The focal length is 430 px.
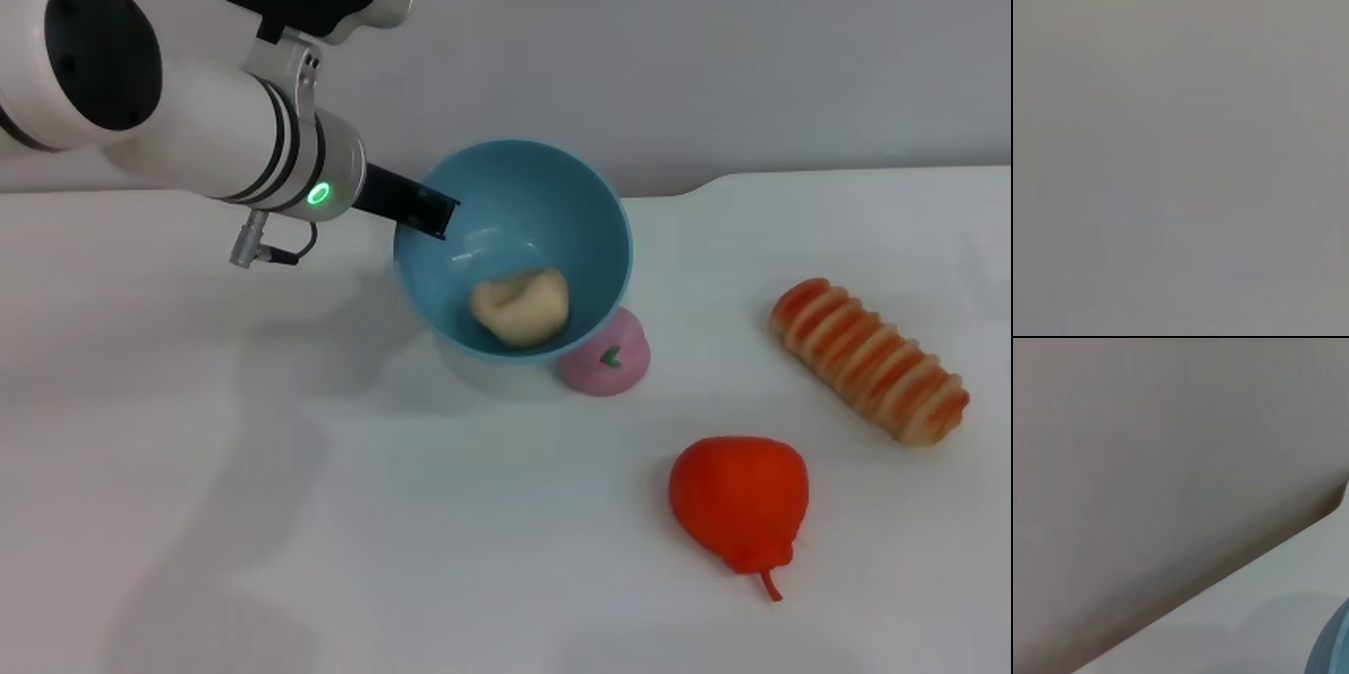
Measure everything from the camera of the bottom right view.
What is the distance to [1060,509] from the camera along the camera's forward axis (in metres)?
0.25

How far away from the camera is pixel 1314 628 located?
329 mm

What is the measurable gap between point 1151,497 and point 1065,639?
136 mm

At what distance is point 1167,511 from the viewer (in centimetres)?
30.8

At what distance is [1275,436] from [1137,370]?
0.15m

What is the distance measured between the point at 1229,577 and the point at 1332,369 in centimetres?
18.3

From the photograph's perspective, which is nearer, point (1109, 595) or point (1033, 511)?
point (1033, 511)

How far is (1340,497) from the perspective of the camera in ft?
1.50

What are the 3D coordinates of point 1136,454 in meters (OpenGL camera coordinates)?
(-0.026, 0.031, -0.255)

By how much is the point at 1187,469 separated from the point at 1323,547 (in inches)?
6.42

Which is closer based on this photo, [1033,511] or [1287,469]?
[1033,511]

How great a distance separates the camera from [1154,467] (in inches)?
10.64

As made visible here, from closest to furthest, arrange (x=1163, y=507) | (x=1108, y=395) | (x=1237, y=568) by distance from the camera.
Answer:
(x=1108, y=395)
(x=1163, y=507)
(x=1237, y=568)

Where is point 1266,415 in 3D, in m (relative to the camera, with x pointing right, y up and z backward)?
(0.061, 0.065, -0.303)

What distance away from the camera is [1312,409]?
33.3cm

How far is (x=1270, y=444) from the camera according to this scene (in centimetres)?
32.9

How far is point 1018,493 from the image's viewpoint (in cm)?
22.5

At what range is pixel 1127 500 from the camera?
27.6 cm

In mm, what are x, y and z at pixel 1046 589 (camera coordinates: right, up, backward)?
(-89, -55, -285)

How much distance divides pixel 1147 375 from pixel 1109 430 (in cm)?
3.5

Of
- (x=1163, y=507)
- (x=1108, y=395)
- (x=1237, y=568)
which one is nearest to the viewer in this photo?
(x=1108, y=395)

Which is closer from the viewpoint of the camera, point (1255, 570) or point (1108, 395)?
point (1108, 395)

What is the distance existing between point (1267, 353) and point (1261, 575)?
183mm
